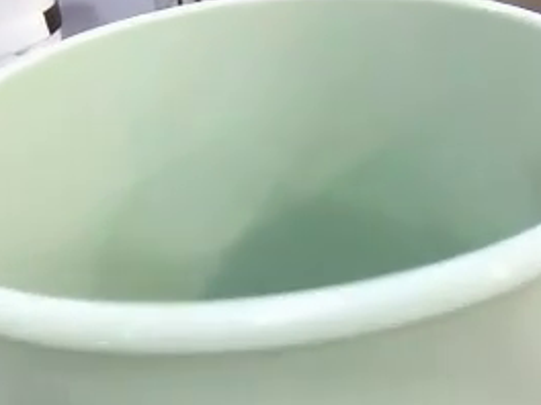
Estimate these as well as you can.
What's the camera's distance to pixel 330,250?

12.3 centimeters.

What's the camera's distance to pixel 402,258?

11.8 centimeters.

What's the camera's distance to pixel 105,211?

11.0 centimeters.

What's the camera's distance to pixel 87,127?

10.5 centimeters.

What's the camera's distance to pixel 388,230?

11.8 centimeters.

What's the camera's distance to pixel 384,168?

11.5 centimeters.

